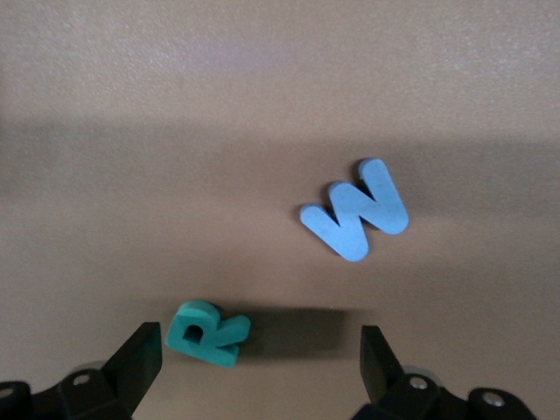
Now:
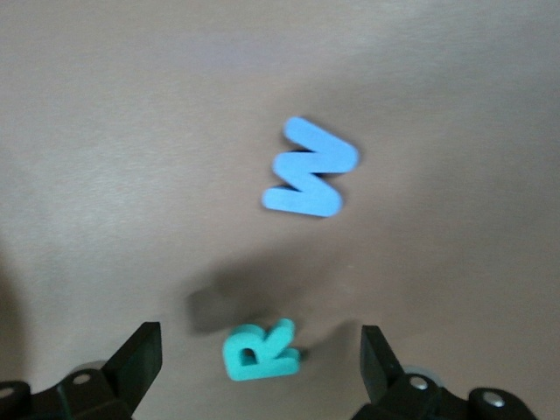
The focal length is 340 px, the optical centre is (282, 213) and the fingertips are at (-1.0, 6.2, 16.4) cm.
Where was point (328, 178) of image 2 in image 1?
[367, 226]
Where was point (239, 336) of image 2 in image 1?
[196, 311]
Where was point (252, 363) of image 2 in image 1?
[193, 340]
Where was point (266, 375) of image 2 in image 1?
[200, 357]
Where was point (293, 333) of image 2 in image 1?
[247, 334]
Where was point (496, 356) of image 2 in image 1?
out of view
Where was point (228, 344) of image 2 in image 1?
[181, 312]
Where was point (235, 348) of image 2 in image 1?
[186, 320]
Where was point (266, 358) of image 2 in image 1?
[209, 343]
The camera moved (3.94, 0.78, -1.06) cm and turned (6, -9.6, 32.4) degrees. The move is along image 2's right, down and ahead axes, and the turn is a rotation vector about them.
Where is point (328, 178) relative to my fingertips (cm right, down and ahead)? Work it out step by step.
Match in image 1: (367, 226)
Lens distortion: small
Corrected for the turn = (367, 226) rotated by (-6, 9.6, -32.4) degrees = (431, 195)
Parallax in x = 431 - 328 = 103 px
Pixels from centre = 431 - 282 = 149 px
Depth = (focal length * move right - pixels from centre * move ahead) / parallax = (340 * 3.94 - 149 * (-1.06)) / 103 = (1339.6 - (-157.94)) / 103 = 1497.54 / 103 = 14.5 cm
Right of the camera = (x - centre x) * depth / focal length = (328 - 282) * 14.5 / 340 = 2.0 cm
Down from the camera = (y - centre y) * depth / focal length = (178 - 213) * 14.5 / 340 = -1.5 cm
Offset = (right, down, depth) - fingertips = (2.0, -1.5, 14.5) - (-1.0, 6.2, 16.4) = (3.0, -7.7, -1.9) cm
Between the fingers? no
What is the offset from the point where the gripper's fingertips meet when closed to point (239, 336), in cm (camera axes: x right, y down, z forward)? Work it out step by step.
Match in image 1: (196, 311)
Lens distortion: small
Corrected for the turn = (196, 311) rotated by (-6, 9.6, -32.4) degrees = (326, 364)
Parallax in x = 326 - 239 = 87 px
Pixels from centre = 326 - 282 = 44 px
Depth = (focal length * move right - pixels from centre * move ahead) / parallax = (340 * 3.94 - 44 * (-1.06)) / 87 = (1339.6 - (-46.64)) / 87 = 1386.24 / 87 = 15.9 cm
Right of the camera = (x - centre x) * depth / focal length = (239 - 282) * 15.9 / 340 = -2.0 cm
Down from the camera = (y - centre y) * depth / focal length = (336 - 213) * 15.9 / 340 = 5.8 cm
Offset = (right, down, depth) - fingertips = (-2.0, 5.8, 15.9) - (-1.0, 6.2, 16.4) = (-1.0, -0.4, -0.5) cm
Between the fingers? yes
